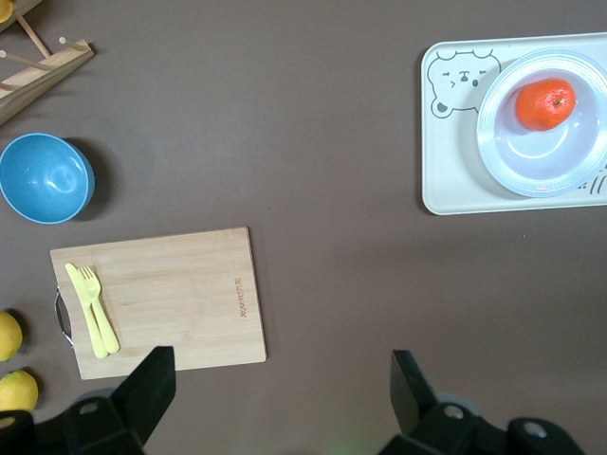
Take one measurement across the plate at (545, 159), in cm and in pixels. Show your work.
True span ≈ 22.7 cm
Opposite edges: (542, 49), (542, 196)
Span in pixels = 196 - 49 = 147 px
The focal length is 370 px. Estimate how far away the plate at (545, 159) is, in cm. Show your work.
Distance from the camera = focal length · true span / span in pixels = 370 · 22.7 / 147 = 57.1 cm
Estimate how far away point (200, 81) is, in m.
0.57
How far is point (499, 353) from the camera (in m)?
0.65
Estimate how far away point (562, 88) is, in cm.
52.1
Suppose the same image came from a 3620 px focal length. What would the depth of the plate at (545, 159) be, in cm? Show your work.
Distance from the camera = focal length · true span / span in pixels = 3620 · 22.7 / 147 = 559.0 cm
